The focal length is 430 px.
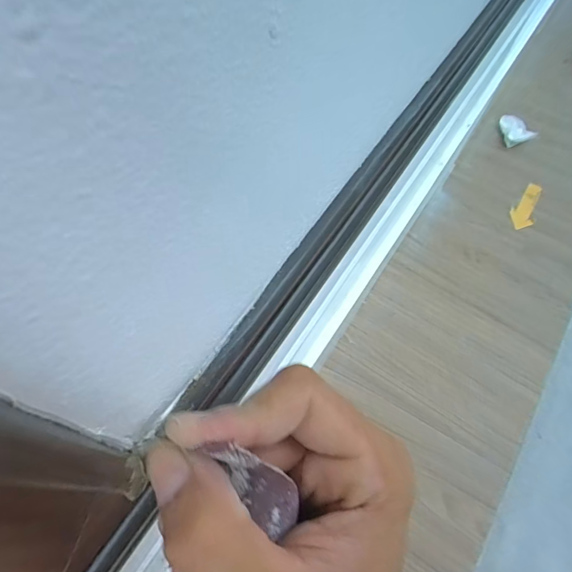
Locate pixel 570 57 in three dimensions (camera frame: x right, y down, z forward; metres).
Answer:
(0.658, -0.529, 0.987)

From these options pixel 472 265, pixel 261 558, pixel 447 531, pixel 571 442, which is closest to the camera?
pixel 261 558

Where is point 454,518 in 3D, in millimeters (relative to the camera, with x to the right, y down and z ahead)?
(224, 310, 567)

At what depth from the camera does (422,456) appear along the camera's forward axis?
0.597m

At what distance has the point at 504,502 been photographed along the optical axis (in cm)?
58.5

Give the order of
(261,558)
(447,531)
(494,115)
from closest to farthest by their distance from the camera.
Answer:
(261,558), (447,531), (494,115)

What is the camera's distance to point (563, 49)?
1004 millimetres

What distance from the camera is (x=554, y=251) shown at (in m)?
0.739

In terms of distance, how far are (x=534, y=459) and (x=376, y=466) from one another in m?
0.611

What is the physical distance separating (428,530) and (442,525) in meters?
0.022

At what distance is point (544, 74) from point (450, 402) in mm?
915

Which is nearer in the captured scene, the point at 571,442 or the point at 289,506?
the point at 289,506

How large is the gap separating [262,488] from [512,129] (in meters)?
0.912

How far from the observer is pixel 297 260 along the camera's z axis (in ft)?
0.558

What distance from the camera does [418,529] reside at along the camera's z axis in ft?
1.832

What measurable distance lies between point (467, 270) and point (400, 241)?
0.122 m

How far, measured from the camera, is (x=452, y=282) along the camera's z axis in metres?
0.718

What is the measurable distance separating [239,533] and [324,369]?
536mm

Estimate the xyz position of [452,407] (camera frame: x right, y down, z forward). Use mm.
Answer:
(244, 179, 626)

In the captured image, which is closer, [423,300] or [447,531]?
[447,531]

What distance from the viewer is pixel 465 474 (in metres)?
0.594

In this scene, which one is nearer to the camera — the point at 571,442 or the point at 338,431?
the point at 338,431

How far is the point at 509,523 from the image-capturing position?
57.6 centimetres
